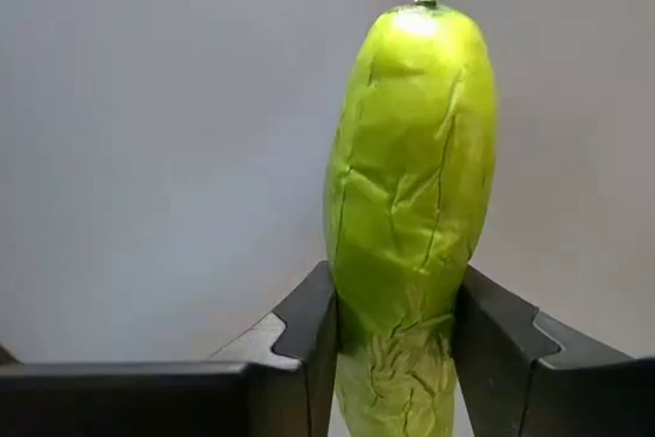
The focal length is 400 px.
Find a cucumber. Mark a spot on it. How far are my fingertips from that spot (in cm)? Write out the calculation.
Where the fingertips would meet: pixel (402, 286), depth ≈ 10.9 cm
Cucumber: pixel (410, 193), depth ≈ 7.2 cm
Ahead = object depth − fingertip depth = 7.2 − 10.9 = -3.7 cm
Right of the fingertips ≈ -0.2 cm
Down from the fingertips ≈ -2.3 cm
Distance = √(ahead² + right² + down²) = √((-3.7)² + (-0.2)² + (-2.3)²) = 4.4 cm
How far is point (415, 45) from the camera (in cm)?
6.7
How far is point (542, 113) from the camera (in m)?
0.210
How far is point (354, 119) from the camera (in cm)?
7.3
